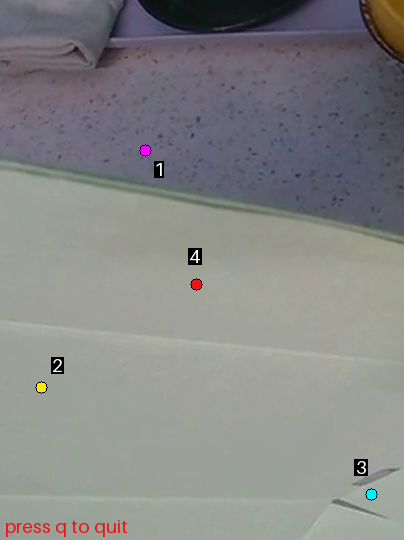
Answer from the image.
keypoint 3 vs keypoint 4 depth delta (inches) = 4
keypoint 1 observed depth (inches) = 16
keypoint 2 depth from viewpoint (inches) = 4
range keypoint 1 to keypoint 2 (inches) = 12
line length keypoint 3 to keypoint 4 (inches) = 6
